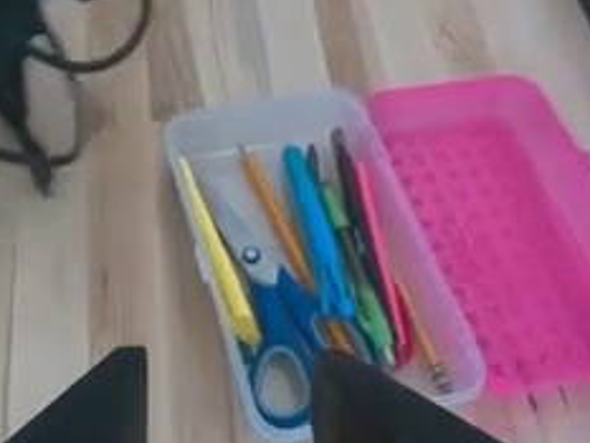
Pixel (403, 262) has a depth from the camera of 50.4cm.
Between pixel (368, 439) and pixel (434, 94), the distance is 52.0cm.
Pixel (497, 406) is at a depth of 49.5cm.
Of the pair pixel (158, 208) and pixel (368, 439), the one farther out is pixel (158, 208).
